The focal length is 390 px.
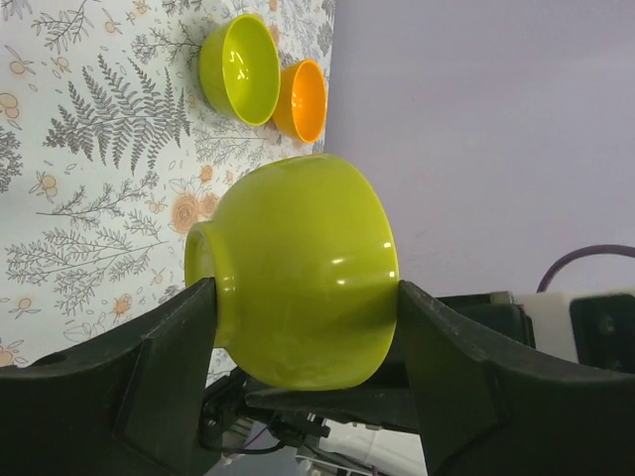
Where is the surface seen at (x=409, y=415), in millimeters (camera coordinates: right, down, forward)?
(45, 78, 173)

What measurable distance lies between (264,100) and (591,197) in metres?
0.54

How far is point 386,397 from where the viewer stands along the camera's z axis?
6.81 inches

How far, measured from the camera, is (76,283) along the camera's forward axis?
0.33 meters

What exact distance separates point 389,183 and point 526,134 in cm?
24.2

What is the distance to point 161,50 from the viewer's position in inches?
14.55

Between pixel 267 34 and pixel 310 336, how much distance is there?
398mm

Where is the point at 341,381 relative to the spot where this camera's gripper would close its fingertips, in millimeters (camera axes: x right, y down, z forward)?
(14, 39, 9)

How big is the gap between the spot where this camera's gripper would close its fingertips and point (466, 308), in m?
0.08

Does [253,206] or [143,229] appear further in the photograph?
[143,229]

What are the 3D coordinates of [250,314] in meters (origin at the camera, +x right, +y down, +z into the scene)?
(-0.022, 0.027, 0.145)

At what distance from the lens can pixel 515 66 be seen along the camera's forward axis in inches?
24.99

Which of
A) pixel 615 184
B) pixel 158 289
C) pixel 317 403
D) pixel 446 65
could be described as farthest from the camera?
pixel 446 65

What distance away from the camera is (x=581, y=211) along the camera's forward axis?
24.52 inches

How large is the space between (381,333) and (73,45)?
316 millimetres

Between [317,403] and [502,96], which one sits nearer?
[317,403]

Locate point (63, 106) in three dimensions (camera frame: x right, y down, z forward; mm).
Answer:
(-189, -103, 294)

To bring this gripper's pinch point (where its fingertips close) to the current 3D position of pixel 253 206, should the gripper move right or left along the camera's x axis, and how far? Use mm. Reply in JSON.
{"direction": "left", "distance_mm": 20}

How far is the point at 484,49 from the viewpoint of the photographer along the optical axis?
649 millimetres

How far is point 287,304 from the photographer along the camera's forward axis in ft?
0.46

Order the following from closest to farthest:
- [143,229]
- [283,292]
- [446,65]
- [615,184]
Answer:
[283,292], [143,229], [615,184], [446,65]

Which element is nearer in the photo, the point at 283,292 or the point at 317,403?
the point at 283,292

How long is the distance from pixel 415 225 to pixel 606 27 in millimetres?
414

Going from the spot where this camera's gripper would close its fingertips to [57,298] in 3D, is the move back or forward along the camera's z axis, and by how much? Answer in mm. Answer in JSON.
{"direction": "forward", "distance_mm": 162}

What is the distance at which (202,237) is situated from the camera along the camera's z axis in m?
0.16

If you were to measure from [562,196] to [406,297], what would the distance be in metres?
0.64

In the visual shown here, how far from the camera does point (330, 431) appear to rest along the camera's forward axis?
507 mm
